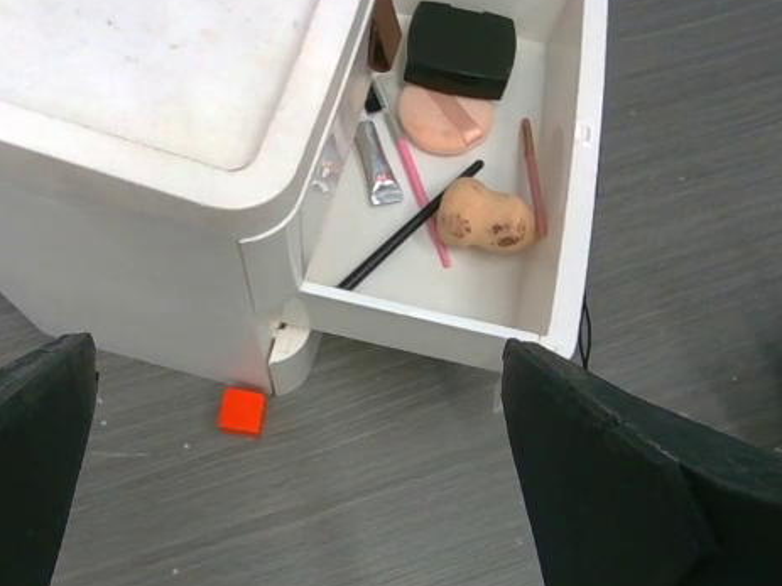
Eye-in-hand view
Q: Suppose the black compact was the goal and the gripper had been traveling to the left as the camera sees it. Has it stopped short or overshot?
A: Overshot.
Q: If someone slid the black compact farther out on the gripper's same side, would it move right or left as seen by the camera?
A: Right.
